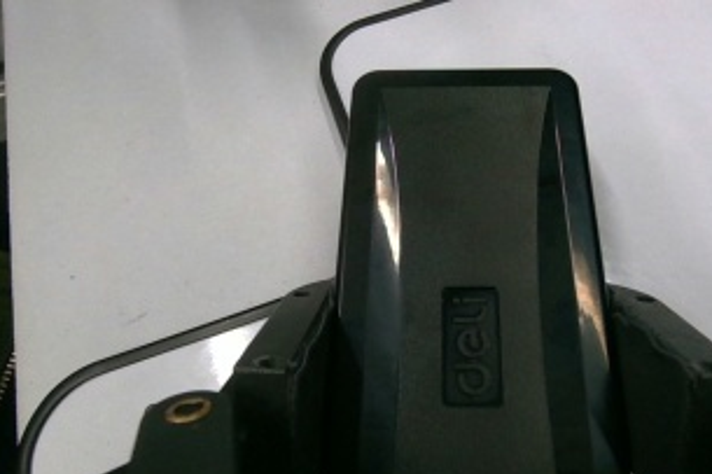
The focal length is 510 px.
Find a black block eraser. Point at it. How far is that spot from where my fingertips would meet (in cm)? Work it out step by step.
Where the fingertips would meet: pixel (454, 309), depth ≈ 11.2 cm
Black block eraser: pixel (470, 293), depth ≈ 7.9 cm
Ahead = object depth − fingertip depth = 7.9 − 11.2 = -3.3 cm
Right of the fingertips ≈ 0.0 cm
Down from the fingertips ≈ -0.4 cm
Total distance = √(ahead² + right² + down²) = √((-3.3)² + 0.0² + (-0.4)²) = 3.3 cm
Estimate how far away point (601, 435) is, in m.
0.071
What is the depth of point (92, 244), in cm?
13.8
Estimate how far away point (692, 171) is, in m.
0.134
